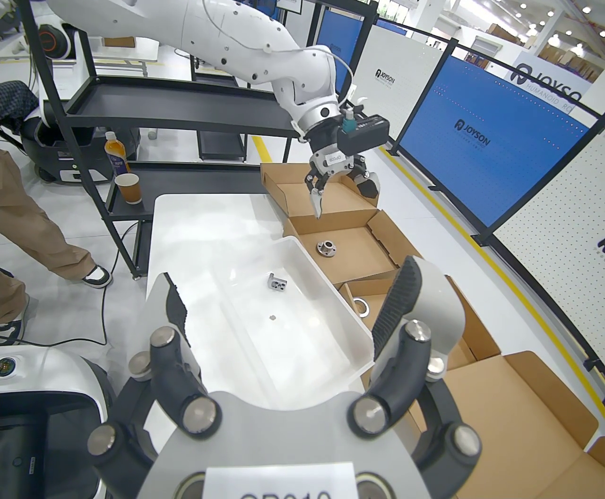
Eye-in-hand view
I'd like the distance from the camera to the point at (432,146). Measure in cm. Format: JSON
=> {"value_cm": 196.7}
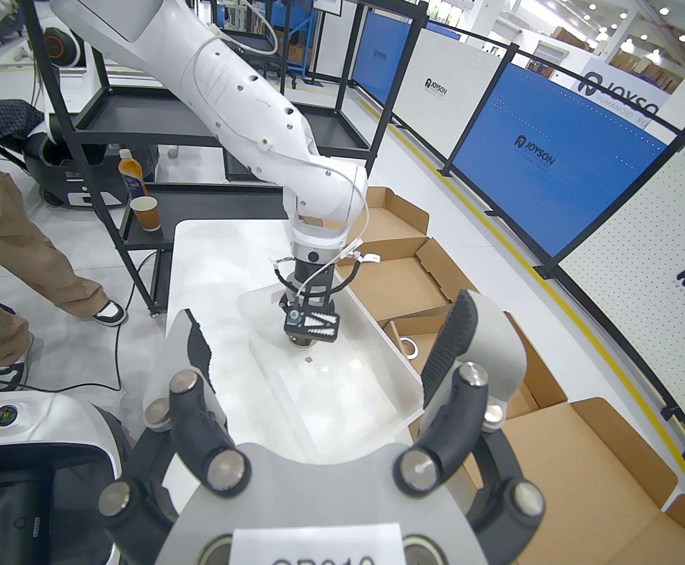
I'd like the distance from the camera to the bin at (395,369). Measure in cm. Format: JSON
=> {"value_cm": 41.7}
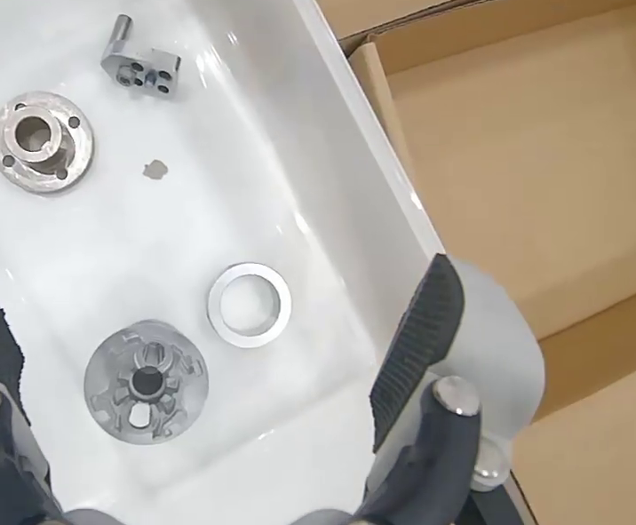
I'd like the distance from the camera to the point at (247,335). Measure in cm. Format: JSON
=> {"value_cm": 25.7}
